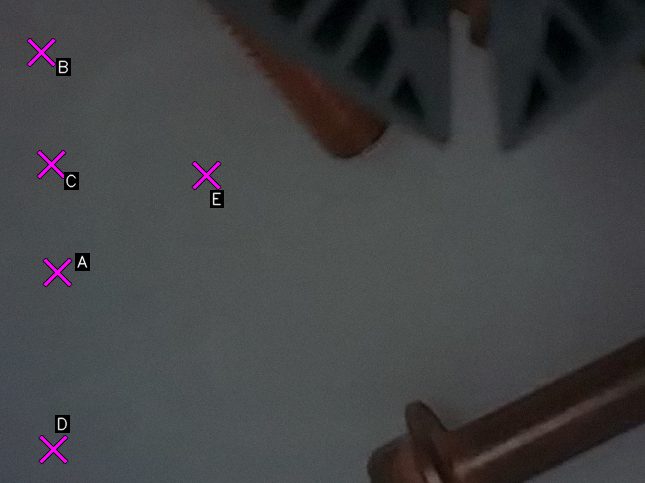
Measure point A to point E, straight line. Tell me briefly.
Somewhere around 4.8 centimetres.
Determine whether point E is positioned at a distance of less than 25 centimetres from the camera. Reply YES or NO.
YES.
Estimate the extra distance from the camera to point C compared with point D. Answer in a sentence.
That's about 2.7 centimetres.
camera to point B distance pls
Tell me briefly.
Approximately 19.3 centimetres.
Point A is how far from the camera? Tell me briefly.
17.1 centimetres, roughly.
